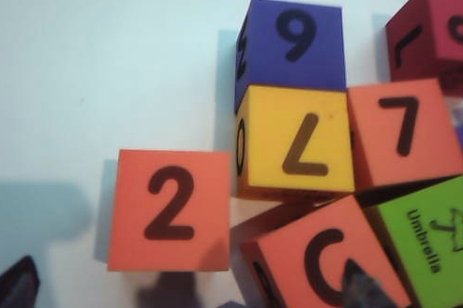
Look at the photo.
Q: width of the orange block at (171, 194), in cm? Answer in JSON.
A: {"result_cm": 4.8}
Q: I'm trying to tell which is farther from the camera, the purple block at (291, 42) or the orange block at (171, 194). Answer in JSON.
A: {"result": "purple block"}
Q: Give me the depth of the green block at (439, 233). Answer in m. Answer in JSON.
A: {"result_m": 0.195}
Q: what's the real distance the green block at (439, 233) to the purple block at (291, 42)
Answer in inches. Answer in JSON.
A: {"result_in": 4.5}
